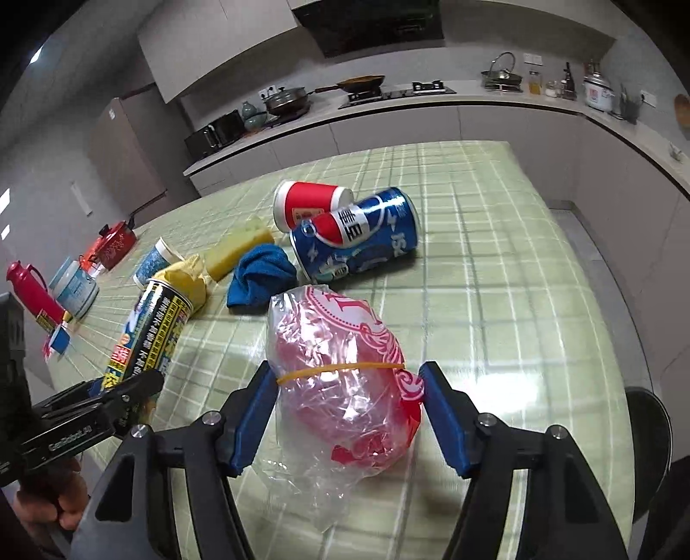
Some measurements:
**Question:** Which of these is closer to the viewer: the kitchen counter at (465, 92) or the crushed blue Pepsi can at (356, 239)? Answer in a sentence.
**Answer:** The closer one is the crushed blue Pepsi can.

**Question:** What's the depth to the red paper cup at (308, 203)? Tell me briefly.
**Answer:** About 27.8 cm.

**Question:** what's the real distance the point at (143, 234) to the point at (441, 374)
Tell me briefly.
**Answer:** Approximately 94.2 cm.

**Question:** For this photo, is the blue cloth at (261, 280) or the point at (143, 234) closer to the camera? Tell me briefly.
**Answer:** Closer: the blue cloth at (261, 280)

